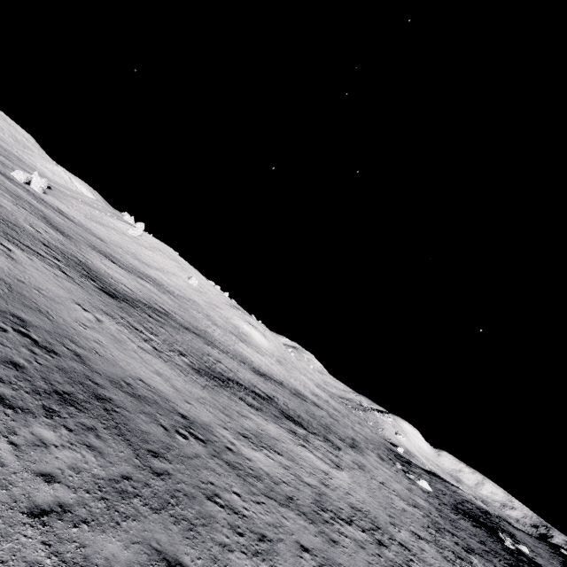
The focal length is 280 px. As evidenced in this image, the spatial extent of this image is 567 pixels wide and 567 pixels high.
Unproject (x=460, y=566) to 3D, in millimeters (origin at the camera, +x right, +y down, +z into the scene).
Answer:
(15450, 24743, 24781)

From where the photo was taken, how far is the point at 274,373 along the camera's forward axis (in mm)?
63719

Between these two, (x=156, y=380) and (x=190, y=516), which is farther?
(x=156, y=380)

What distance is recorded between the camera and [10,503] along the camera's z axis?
6113mm

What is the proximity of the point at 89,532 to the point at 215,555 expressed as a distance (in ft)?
12.6

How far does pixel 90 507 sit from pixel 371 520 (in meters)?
20.6

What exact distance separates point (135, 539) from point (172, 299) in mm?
51768

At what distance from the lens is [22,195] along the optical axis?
48.5 metres

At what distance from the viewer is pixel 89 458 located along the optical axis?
8.59 m

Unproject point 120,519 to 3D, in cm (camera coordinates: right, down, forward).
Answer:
(-430, 624, 749)

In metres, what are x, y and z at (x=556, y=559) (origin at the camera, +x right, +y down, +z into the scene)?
(60.31, 60.90, 62.56)

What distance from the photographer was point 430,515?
3684 centimetres

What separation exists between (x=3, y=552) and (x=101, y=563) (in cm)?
192

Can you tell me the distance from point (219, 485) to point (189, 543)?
3632mm

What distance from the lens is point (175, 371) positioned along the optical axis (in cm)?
2105

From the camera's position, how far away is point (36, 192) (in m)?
61.8

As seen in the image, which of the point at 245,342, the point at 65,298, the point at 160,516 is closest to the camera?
the point at 160,516

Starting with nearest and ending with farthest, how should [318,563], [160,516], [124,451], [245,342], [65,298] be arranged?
[160,516], [124,451], [318,563], [65,298], [245,342]

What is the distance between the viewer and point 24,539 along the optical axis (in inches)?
225

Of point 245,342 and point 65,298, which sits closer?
point 65,298

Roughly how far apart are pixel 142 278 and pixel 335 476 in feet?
153

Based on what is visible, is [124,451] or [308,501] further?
[308,501]

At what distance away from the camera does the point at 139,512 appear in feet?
26.5
